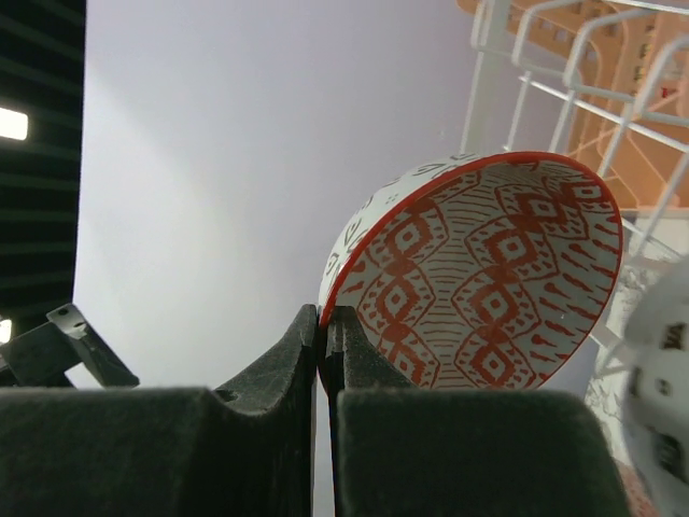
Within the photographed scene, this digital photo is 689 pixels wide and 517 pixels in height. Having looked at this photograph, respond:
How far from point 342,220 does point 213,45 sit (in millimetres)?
363

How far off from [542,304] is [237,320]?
2.037ft

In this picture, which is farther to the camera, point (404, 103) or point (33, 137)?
point (33, 137)

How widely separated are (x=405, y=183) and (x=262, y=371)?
2.94 inches

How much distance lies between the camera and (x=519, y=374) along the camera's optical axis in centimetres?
18.5

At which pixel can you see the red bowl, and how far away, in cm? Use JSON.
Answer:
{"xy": [484, 292], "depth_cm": 18.9}

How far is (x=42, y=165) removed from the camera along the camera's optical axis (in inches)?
81.44

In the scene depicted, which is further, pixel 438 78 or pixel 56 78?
pixel 56 78

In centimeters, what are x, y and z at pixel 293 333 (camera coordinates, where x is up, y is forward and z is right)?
(-1.9, 11.2, -1.4)

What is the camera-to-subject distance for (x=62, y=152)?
213.7 cm

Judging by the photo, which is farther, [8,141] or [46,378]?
[8,141]

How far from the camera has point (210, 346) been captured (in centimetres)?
75.8

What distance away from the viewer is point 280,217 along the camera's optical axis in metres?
0.691

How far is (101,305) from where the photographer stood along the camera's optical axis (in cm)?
82.5

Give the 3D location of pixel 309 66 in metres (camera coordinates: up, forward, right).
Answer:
(0.298, 0.648, -0.057)

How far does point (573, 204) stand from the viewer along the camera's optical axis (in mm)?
163

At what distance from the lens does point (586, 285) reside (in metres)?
0.178

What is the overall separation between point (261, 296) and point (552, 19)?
0.561 meters
